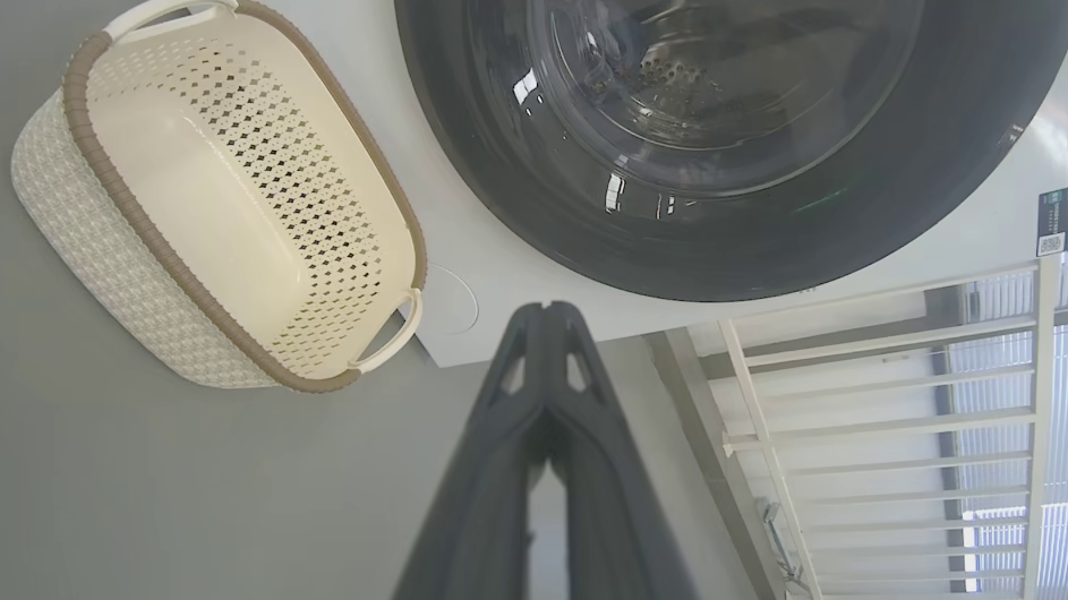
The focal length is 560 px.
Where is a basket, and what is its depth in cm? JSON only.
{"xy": [212, 197], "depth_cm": 47.9}
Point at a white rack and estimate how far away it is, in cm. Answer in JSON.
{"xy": [895, 470], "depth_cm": 156.7}
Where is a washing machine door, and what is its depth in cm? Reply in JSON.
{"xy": [1005, 50], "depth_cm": 34.7}
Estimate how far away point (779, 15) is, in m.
0.418
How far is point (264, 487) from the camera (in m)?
0.450
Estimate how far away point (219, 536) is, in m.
0.405
